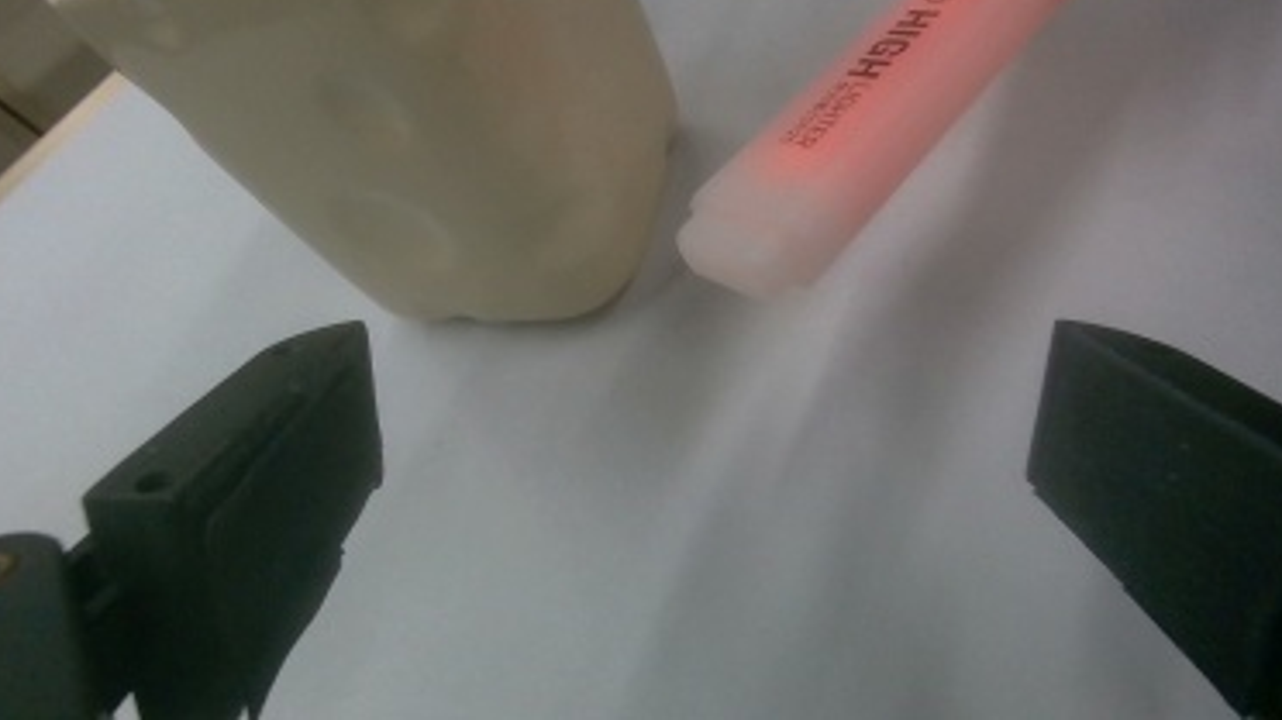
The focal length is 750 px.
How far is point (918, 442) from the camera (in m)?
0.14
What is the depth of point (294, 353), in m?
0.08
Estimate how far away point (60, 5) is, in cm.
12.5
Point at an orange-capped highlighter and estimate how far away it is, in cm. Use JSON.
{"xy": [801, 187], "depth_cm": 11.4}
